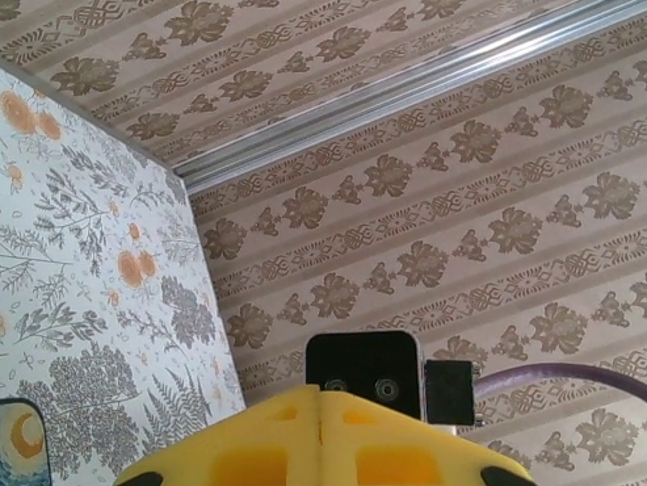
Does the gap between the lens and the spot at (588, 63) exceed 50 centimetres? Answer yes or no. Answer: yes
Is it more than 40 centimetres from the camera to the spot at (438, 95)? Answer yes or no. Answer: yes
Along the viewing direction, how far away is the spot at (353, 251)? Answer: 75.7 centimetres
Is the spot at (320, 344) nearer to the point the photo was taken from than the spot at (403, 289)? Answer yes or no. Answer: yes
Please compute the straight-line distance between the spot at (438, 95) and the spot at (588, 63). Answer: 21.5 centimetres
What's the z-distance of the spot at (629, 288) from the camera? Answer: 67.6 centimetres
